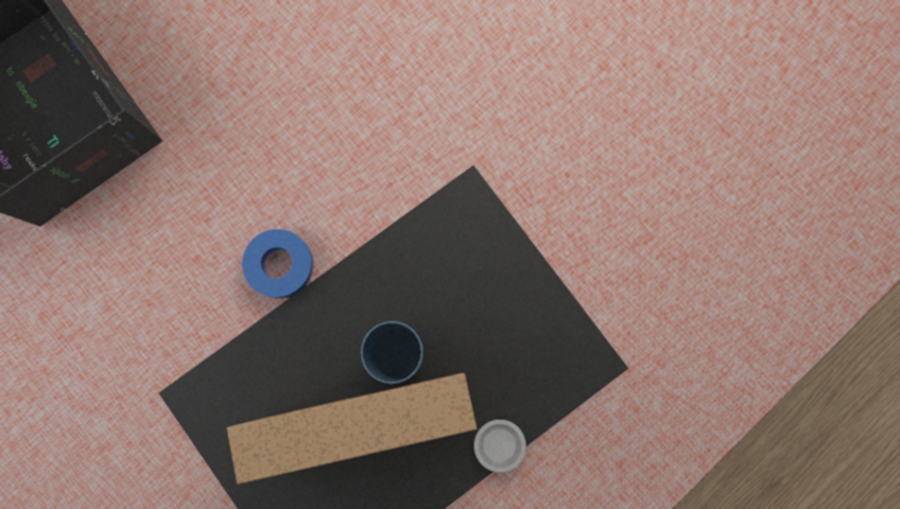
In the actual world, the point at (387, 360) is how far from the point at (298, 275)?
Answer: 124 millimeters
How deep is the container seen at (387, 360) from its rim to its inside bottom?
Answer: 93 millimeters
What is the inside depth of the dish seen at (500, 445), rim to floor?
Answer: 8 millimeters
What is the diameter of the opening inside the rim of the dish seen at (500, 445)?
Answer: 43 millimeters
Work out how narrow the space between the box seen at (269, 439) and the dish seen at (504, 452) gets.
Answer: 11 millimeters
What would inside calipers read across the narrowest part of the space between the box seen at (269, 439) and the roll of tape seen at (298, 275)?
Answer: 114 millimeters
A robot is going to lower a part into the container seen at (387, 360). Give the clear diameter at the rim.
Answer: 53 millimeters
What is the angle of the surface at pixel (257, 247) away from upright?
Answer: 90 degrees
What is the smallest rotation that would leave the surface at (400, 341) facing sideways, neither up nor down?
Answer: 90 degrees
